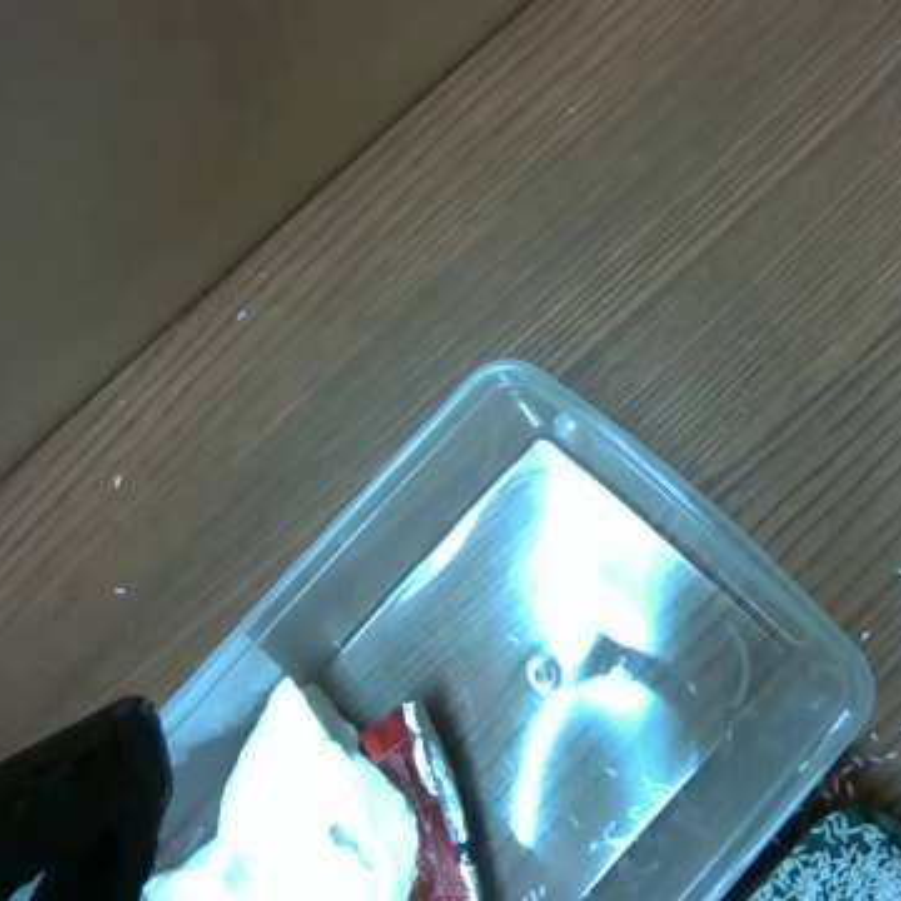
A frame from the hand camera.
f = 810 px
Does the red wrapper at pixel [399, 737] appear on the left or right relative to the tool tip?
Left

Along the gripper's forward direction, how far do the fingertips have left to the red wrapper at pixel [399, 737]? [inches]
8.0 in

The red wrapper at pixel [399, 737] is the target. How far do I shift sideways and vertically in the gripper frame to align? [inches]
Left: 2.7 in; down: 7.7 in

